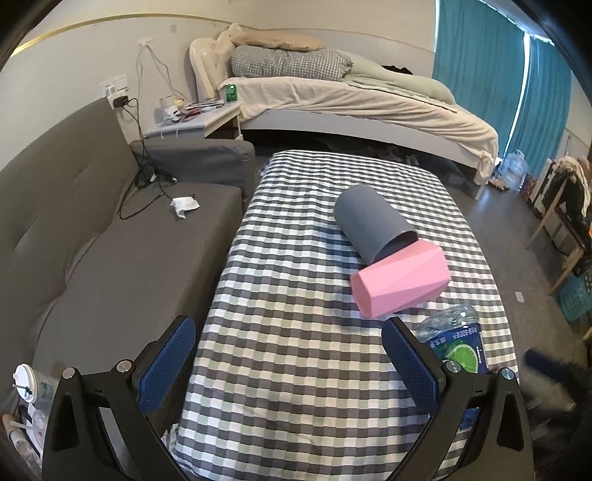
camera to the spot at pixel (x=248, y=358) distance pls
(Unit: centimetres)
19.9 cm
Looking at this photo, is the spot at pixel (x=130, y=153) or the spot at pixel (x=393, y=232) farther from where the picture was taken?
The spot at pixel (x=130, y=153)
Depth to the spot at pixel (x=161, y=175), please. (Unit: centimetres)
79.5 cm
the depth at the spot at pixel (x=138, y=109) in centimetres?
78.3 cm
Is the distance from the camera to the spot at pixel (x=464, y=130) greater than the distance to the spot at pixel (x=194, y=296)? True or false?
True
What's the distance between the spot at pixel (x=464, y=130) and the spot at pixel (x=393, y=232) in centimetres?
150.5 cm
Estimate how far the spot at pixel (x=161, y=175) lies from the spot at pixel (x=194, y=296) in the physical scene. (Unit: centimetres)
59.1 cm
